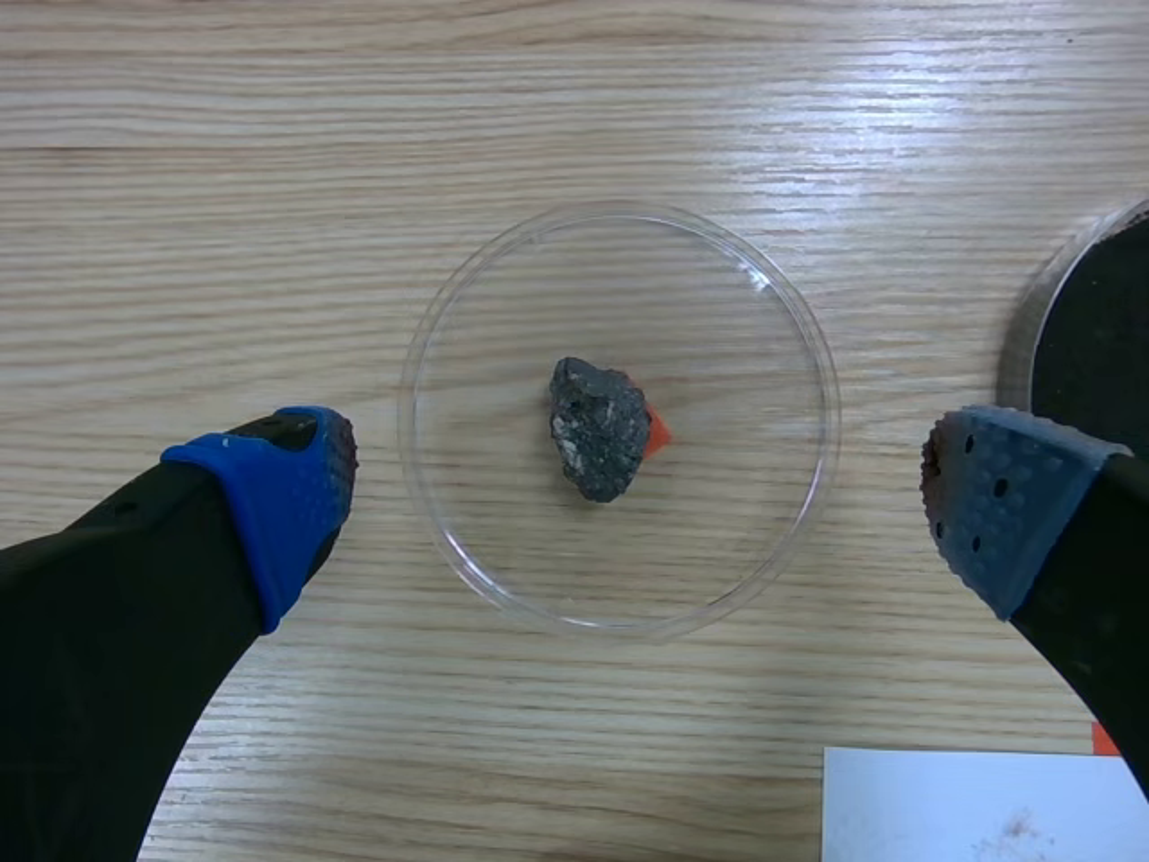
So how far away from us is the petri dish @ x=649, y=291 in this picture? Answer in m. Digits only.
0.153
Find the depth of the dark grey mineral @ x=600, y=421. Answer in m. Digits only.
0.142
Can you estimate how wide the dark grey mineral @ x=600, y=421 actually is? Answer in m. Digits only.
0.020
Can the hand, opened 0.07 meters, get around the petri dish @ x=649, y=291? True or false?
False
